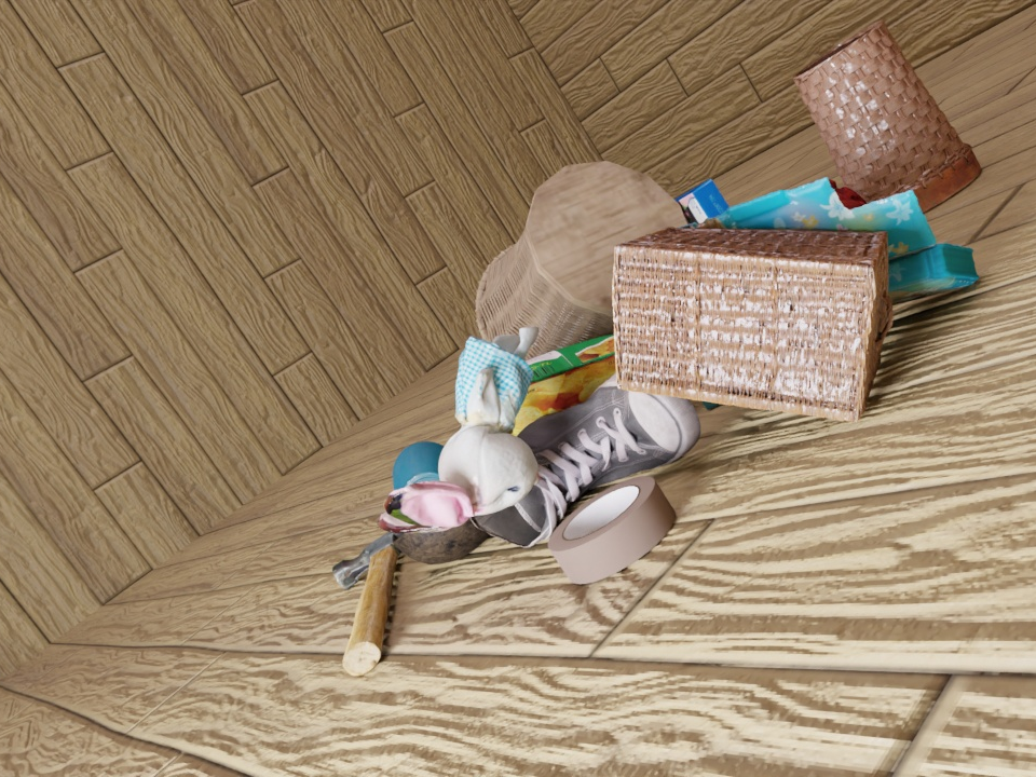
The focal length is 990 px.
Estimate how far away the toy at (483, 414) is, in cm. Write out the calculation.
Opposite edges: (536, 328), (433, 530)
Physical size ≈ 18.5 cm
Size in pixels = √((536 − 433)² + (530 − 328)²) = 227 px
Distance from the camera = focal length × physical size ÷ size in pixels = 990 × 18.5 ÷ 227 = 80.7 cm
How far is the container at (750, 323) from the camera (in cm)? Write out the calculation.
Opposite edges: (613, 320), (892, 320)
Physical size ≈ 20.9 cm
Size in pixels = 892 − 613 = 279 px
Distance from the camera = focal length × physical size ÷ size in pixels = 990 × 20.9 ÷ 279 = 74.2 cm
